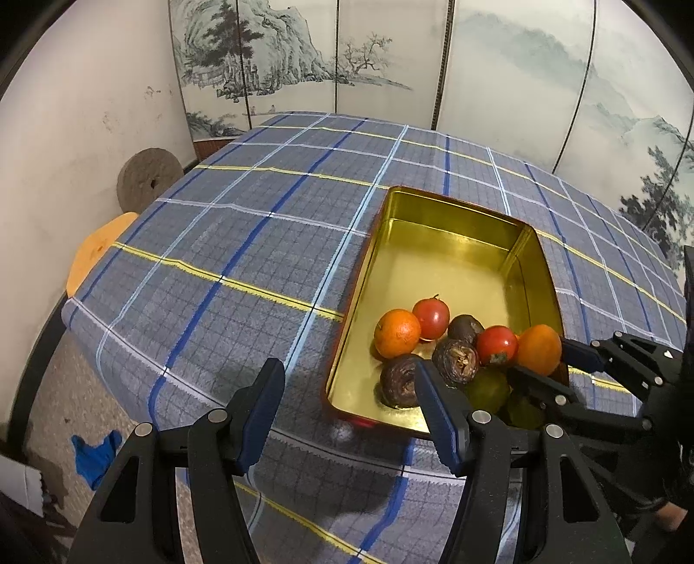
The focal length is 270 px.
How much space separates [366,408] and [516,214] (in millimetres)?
359

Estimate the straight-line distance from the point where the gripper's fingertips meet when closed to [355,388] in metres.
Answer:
0.067

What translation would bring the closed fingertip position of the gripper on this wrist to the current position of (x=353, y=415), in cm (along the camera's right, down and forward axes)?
(0.3, 3.0, 0.1)

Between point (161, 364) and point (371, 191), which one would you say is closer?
point (161, 364)

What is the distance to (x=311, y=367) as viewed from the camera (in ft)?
0.647

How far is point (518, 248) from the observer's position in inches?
10.56

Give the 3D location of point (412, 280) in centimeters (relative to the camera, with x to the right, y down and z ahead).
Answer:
(6.2, -1.3, 25.0)

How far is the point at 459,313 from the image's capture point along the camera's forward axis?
0.754 feet

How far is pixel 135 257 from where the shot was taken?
0.264 meters

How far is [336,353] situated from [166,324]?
0.176m

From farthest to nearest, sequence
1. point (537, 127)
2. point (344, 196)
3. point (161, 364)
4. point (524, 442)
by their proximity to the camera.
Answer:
point (537, 127) → point (344, 196) → point (161, 364) → point (524, 442)

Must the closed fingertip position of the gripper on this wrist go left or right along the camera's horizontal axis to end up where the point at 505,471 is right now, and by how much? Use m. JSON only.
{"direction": "right", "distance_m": 0.042}

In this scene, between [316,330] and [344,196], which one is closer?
[316,330]

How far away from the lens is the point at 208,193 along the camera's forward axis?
0.343 meters

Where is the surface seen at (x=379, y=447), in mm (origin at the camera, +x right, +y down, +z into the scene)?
(22, 106, 161)

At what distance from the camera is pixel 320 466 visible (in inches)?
5.99

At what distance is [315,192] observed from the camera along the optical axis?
33.8cm

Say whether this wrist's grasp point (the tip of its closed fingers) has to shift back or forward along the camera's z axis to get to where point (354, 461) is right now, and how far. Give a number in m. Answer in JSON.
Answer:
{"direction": "forward", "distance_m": 0.024}

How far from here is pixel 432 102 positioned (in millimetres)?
715

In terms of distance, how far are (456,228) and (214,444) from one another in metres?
0.302

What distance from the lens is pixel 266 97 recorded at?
1007mm

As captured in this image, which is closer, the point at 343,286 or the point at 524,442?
the point at 524,442

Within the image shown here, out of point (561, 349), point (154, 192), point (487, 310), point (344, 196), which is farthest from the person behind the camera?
point (154, 192)

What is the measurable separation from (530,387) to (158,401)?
275 millimetres

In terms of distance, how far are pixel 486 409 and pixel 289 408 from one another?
0.457 ft

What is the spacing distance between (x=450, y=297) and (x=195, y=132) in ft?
5.857

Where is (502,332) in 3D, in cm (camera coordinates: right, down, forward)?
(10.5, 2.7, 15.9)
